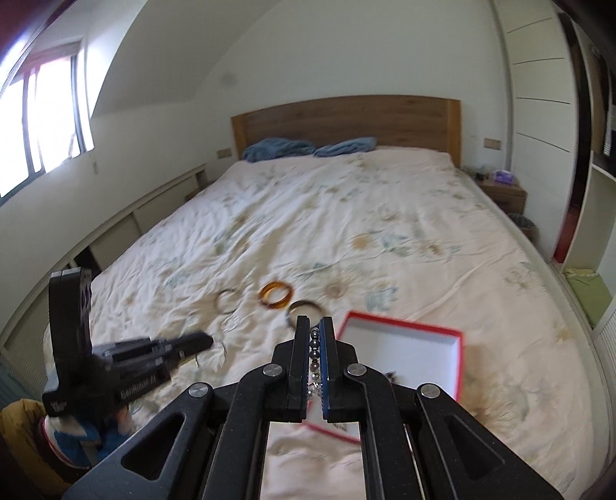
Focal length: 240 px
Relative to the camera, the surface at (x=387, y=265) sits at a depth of 1.8 feet.
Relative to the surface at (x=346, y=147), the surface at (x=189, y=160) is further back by 1.6 feet.
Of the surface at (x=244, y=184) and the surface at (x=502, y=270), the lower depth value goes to the surface at (x=502, y=270).
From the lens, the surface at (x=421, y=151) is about 4.1 feet away.
